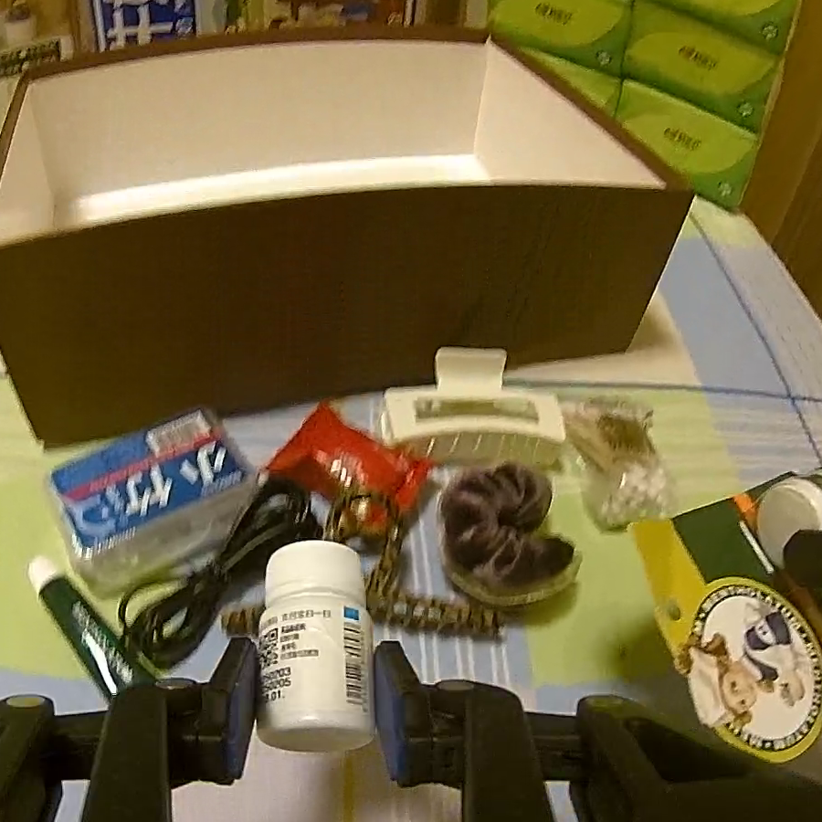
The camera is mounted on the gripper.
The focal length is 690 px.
1. If you set the white bottle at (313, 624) next to the brown box at (232, 224) on a table, which would be smaller? Format: JSON
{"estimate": "white bottle"}
2. Which vertical direction in the frame gets the brown box at (232, 224) over to the white bottle? Format: JSON
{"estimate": "down"}
3. Where is the brown box at (232, 224) relative to the green tube in the image, left or right? Format: JSON
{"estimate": "right"}
4. To be placed on the green tube, does the dark scrunchie have to go down or up in the frame? Format: JSON
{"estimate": "down"}
